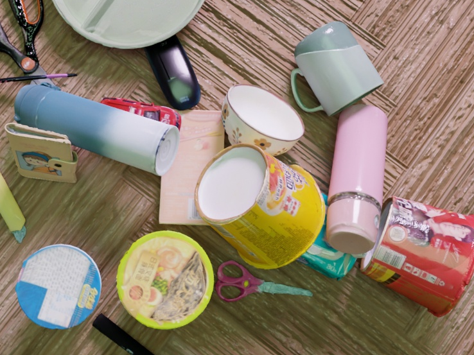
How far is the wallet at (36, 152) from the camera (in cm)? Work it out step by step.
Edge pixels: (13, 154), (77, 154)
Actual size across the view ≈ 8.2 cm
Size in the image = 77 - 13 = 64 px
Focal length ≈ 590 px
Distance from the camera = focal length × actual size / size in the image = 590 × 8.2 / 64 = 75.6 cm
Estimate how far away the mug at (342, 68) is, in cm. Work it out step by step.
Edge pixels: (293, 96), (364, 50)
Actual size across the view ≈ 11.5 cm
Size in the image = √((364 - 293)² + (96 - 50)²) = 85 px
Distance from the camera = focal length × actual size / size in the image = 590 × 11.5 / 85 = 79.8 cm
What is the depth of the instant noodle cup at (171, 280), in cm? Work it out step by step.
Edge pixels: (165, 230), (165, 329)
Actual size across the view ≈ 12.4 cm
Size in the image = 329 - 230 = 99 px
Distance from the camera = focal length × actual size / size in the image = 590 × 12.4 / 99 = 73.9 cm
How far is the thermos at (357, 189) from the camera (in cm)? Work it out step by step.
Edge pixels: (361, 104), (351, 254)
Actual size across the view ≈ 19.3 cm
Size in the image = √((361 - 351)² + (254 - 104)²) = 150 px
Distance from the camera = focal length × actual size / size in the image = 590 × 19.3 / 150 = 75.9 cm
